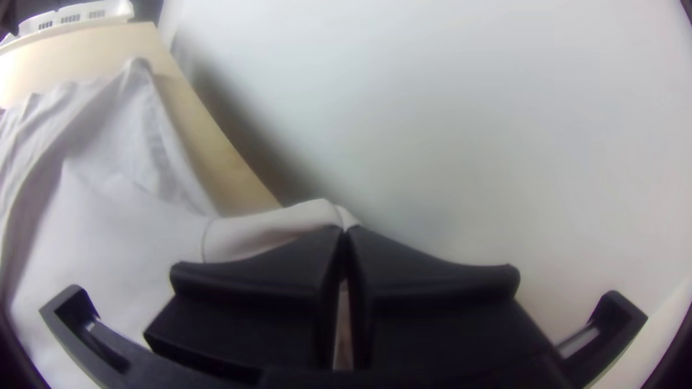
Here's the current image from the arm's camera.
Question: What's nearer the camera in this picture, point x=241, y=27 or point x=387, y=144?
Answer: Point x=387, y=144

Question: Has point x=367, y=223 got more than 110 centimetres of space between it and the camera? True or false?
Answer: False

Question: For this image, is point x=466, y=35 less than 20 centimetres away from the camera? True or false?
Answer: False

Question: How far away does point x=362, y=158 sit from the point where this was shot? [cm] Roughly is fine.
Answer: 44 centimetres

